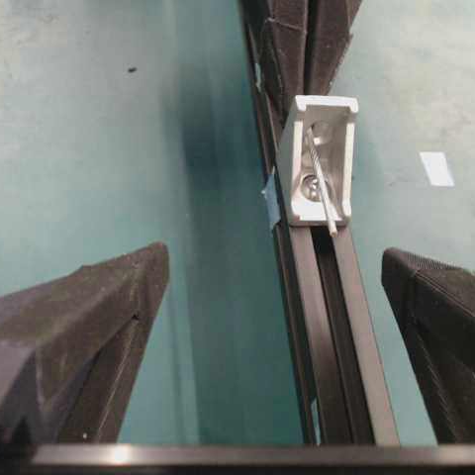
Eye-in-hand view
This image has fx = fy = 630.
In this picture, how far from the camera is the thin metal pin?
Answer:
The thin metal pin appears at a camera distance of 19.1 cm.
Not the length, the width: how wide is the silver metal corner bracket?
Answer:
The real-world width of the silver metal corner bracket is close to 2.4 cm.
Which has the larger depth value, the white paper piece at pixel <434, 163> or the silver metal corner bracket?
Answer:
Of the pair the white paper piece at pixel <434, 163> and the silver metal corner bracket, the one farther out is the white paper piece.
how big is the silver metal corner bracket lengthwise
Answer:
The true length of the silver metal corner bracket, not its pixel size, is 3.7 cm.
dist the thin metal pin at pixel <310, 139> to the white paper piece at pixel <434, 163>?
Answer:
Taking depth into account, the thin metal pin at pixel <310, 139> and the white paper piece at pixel <434, 163> are 9.1 cm apart.
